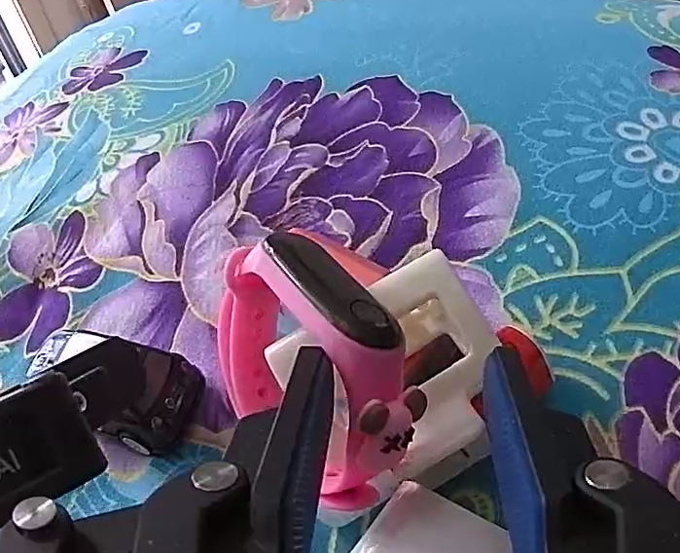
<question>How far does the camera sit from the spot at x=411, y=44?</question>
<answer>Approximately 30.2 cm</answer>
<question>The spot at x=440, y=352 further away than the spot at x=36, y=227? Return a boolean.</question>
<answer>False</answer>
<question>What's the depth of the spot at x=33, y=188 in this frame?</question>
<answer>Approximately 30.4 cm</answer>
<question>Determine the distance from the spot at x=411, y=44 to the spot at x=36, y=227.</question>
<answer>Approximately 21.8 cm</answer>
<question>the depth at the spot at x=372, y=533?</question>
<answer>Approximately 13.2 cm</answer>
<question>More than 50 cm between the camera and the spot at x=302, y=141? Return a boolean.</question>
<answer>False</answer>
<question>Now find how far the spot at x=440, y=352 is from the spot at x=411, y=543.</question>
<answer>Approximately 4.6 cm</answer>
